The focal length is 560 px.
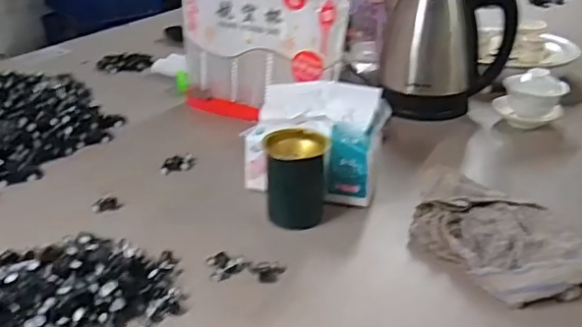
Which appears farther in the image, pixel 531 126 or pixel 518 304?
pixel 531 126

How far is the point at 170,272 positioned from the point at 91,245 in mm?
86

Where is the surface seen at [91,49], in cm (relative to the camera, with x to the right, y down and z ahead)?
(-47.7, -27.3, 132.0)

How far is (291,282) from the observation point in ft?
1.915

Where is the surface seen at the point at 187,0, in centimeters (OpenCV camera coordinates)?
(-17.0, -26.7, 90.9)

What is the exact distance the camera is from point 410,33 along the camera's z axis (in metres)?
0.934

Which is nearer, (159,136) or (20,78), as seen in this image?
(159,136)

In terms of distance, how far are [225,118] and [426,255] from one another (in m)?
0.397

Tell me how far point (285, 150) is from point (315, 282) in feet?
0.528

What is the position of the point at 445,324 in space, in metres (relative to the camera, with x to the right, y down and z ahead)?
(0.147, 0.153, 0.547)

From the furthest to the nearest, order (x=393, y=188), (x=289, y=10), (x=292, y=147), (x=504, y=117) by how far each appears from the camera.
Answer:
(x=504, y=117)
(x=289, y=10)
(x=393, y=188)
(x=292, y=147)

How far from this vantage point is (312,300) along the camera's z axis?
0.564 metres

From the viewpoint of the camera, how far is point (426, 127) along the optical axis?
3.044 ft

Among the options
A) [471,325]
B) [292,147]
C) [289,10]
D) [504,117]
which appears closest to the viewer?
[471,325]

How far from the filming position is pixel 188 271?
0.594m

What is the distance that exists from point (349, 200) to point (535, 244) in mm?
213

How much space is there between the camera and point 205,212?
2.276 feet

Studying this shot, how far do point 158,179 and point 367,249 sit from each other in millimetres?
304

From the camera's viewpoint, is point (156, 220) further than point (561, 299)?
Yes

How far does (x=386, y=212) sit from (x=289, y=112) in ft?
0.587

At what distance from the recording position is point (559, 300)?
0.558 metres

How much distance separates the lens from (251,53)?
3.029 ft

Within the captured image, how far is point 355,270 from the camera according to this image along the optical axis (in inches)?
23.84
